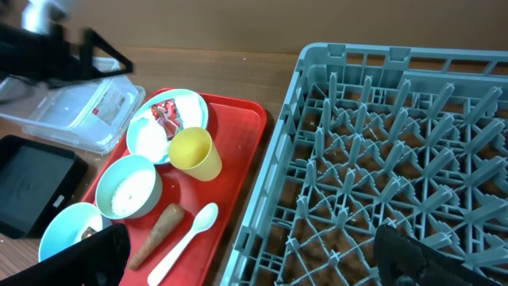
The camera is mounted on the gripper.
(1) What distance separates the brown stick @ [171, 215] from the cup @ [198, 151]? Measure in inches.
Solution: 4.5in
(2) How far is the brown stick from me, looking through this camera? Measure in inches.
Solution: 16.6in
(3) Tell me how wide the cup @ [198, 151] is. Measure in inches.
Solution: 2.9in
(4) From the camera's point of view, is the cup @ [198, 151] or the black tray farther away?
Solution: The black tray
